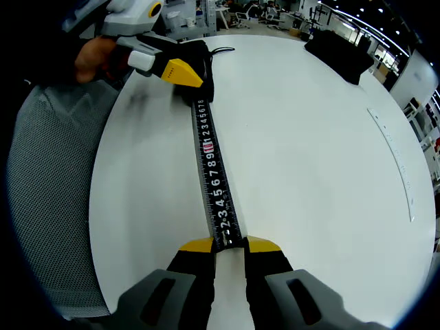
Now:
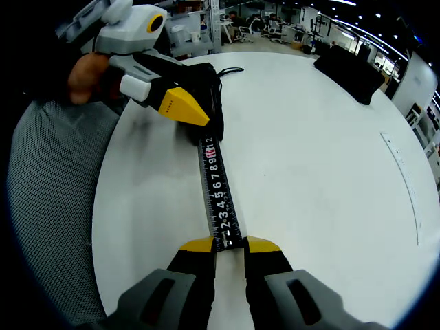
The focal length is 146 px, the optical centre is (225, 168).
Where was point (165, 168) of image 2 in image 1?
[161, 129]
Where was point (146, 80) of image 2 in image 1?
[151, 54]
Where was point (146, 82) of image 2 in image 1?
[151, 55]
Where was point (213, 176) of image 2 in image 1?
[203, 131]
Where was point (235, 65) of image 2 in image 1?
[227, 45]
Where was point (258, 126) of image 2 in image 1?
[246, 94]
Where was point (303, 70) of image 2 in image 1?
[295, 52]
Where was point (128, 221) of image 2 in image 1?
[125, 178]
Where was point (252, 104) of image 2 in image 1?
[241, 77]
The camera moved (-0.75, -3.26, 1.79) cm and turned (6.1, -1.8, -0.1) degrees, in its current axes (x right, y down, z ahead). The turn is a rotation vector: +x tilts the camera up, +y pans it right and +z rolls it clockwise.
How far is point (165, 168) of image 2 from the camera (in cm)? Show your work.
Match in image 1: (161, 129)
Lens distortion: too large to triangulate
Depth ≈ 16.8 cm
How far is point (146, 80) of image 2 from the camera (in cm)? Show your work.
Match in image 1: (151, 54)
Lens distortion: too large to triangulate
Depth ≈ 10.3 cm
